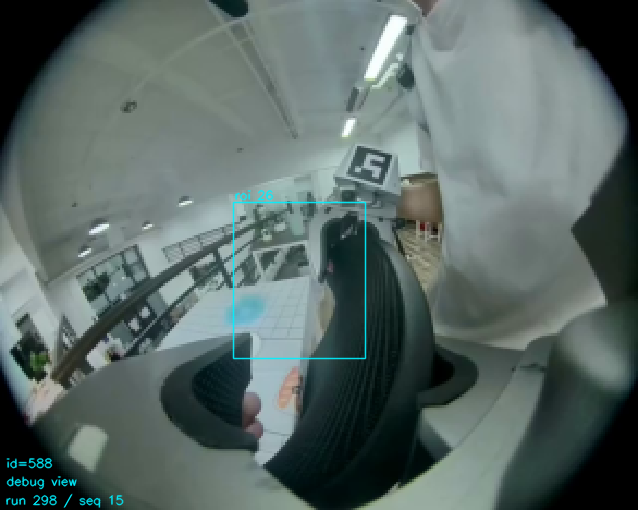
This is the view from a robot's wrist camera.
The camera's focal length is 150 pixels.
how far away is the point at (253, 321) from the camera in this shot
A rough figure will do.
Roughly 612 mm.

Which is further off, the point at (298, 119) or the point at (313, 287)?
The point at (298, 119) is the farther one.

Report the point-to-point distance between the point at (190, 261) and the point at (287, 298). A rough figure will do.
About 1031 mm apart.

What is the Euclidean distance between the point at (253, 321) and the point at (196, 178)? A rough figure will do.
Just about 6367 mm.

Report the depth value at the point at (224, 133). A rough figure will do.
About 2898 mm.

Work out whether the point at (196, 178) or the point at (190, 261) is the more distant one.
The point at (196, 178) is farther.

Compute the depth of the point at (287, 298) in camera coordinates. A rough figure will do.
Around 740 mm.

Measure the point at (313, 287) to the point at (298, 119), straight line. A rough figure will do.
Close to 4524 mm.

